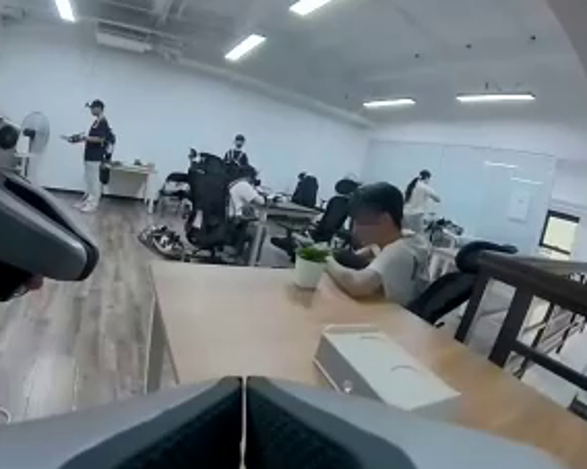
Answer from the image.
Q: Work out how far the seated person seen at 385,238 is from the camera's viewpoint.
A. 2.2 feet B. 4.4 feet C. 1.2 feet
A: B
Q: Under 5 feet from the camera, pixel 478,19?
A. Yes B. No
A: B
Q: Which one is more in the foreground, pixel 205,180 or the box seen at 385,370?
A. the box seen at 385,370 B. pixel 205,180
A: A
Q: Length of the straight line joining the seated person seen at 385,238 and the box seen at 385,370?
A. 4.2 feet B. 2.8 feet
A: B
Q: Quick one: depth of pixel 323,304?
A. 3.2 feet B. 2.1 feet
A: A
